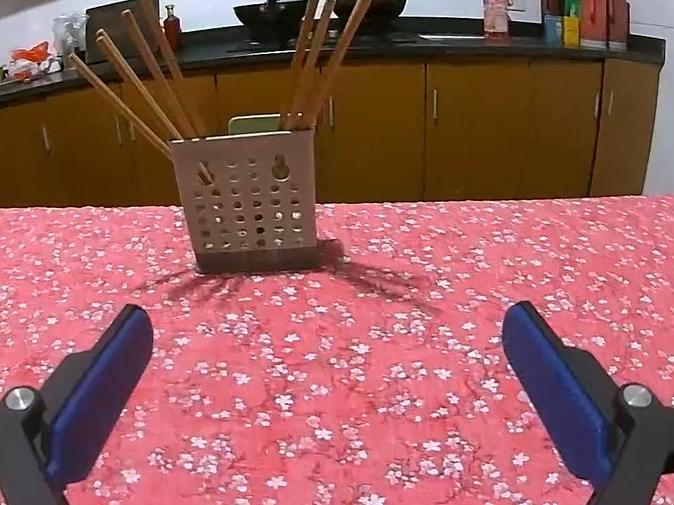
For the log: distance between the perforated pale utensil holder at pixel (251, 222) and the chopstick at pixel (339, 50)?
Estimated: 18.1 centimetres.
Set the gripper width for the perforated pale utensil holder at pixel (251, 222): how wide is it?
Approximately 12.6 centimetres.
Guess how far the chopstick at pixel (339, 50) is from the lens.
The depth is 32.0 centimetres.
